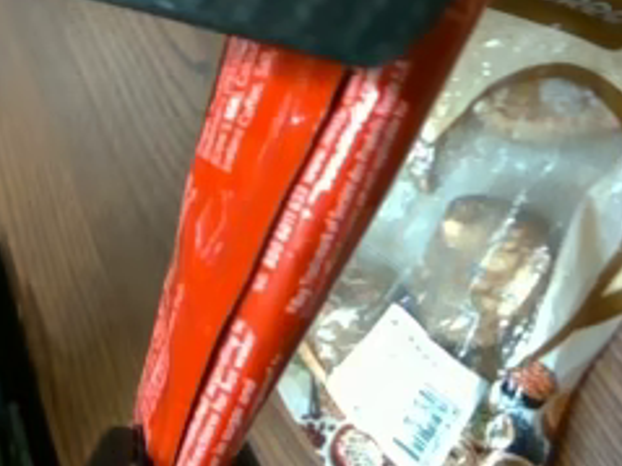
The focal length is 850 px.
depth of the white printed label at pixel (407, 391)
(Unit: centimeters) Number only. 26.6
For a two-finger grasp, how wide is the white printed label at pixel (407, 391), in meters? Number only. 0.044
